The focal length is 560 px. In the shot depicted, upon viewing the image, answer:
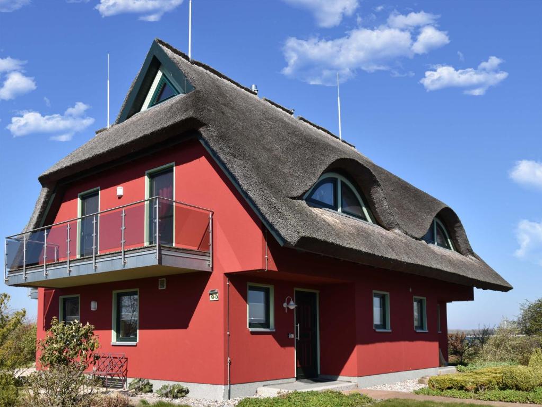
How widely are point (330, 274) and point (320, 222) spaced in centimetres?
197

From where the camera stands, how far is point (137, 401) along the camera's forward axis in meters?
12.3

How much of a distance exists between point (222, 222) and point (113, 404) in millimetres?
4671

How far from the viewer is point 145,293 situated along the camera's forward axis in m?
14.7

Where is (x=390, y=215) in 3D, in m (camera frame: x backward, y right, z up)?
(-17.40, 3.70, -0.37)

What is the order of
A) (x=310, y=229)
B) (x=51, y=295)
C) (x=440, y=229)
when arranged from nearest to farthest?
(x=310, y=229) < (x=51, y=295) < (x=440, y=229)

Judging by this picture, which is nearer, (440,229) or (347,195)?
(347,195)

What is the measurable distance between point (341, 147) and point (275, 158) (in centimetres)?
829

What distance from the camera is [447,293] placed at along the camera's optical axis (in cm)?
2247

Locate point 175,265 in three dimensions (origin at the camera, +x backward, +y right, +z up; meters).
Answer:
(-12.53, -2.12, -1.38)

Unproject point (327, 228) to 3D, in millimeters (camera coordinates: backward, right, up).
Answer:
(-13265, 1323, -580)

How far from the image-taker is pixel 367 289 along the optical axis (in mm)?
16374

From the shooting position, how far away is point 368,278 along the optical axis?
650 inches

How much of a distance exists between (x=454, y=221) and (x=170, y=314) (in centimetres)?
1346

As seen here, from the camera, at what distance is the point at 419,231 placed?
18873 mm

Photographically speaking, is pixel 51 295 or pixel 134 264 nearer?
pixel 134 264

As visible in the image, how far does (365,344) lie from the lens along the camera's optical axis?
1590 centimetres

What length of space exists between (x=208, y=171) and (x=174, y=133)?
1.32 meters

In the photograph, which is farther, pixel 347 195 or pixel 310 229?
pixel 347 195

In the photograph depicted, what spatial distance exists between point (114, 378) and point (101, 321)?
1.76m

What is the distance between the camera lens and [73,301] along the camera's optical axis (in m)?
17.4

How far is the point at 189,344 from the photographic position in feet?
43.8

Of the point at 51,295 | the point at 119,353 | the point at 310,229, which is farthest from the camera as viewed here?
the point at 51,295
